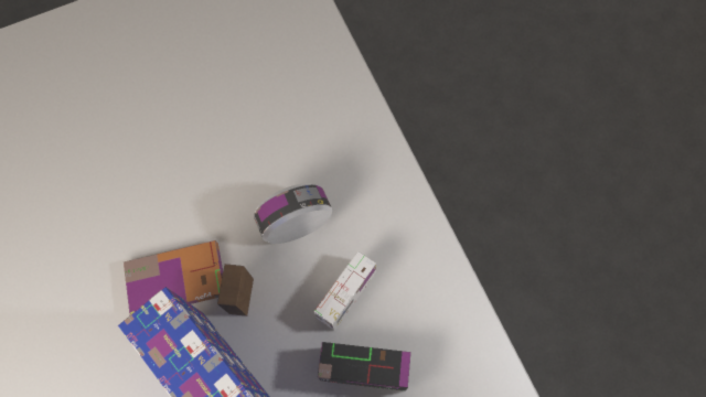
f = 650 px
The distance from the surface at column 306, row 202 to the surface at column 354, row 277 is 0.097 m.
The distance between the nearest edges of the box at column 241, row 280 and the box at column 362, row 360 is 0.096 m.
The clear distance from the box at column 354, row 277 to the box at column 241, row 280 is 0.079 m.
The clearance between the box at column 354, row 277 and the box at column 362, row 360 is 0.019 m.
